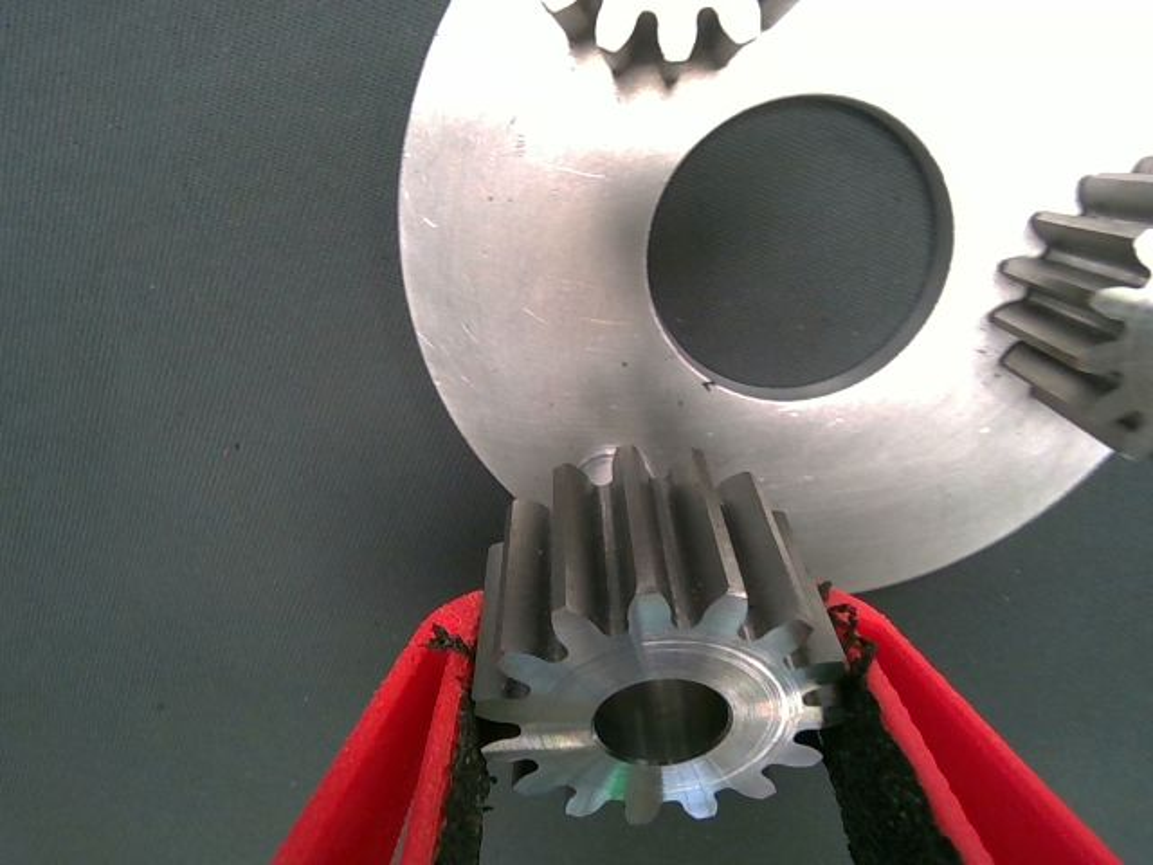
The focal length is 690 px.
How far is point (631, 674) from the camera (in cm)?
7.6
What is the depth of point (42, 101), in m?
0.122
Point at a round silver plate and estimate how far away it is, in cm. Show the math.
Location: (543, 157)
Endpoints: (409, 295), (1015, 295)
Size in the image = 1015 - 409 = 606 px
True size ~ 10.4 cm
Distance = focal length * true size / size in the image = 690 * 10.4 / 606 = 11.8 cm
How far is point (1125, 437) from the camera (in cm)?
9.7
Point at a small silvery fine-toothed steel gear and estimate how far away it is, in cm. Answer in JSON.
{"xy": [658, 649], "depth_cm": 7.4}
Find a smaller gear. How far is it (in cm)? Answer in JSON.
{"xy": [714, 26], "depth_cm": 8.6}
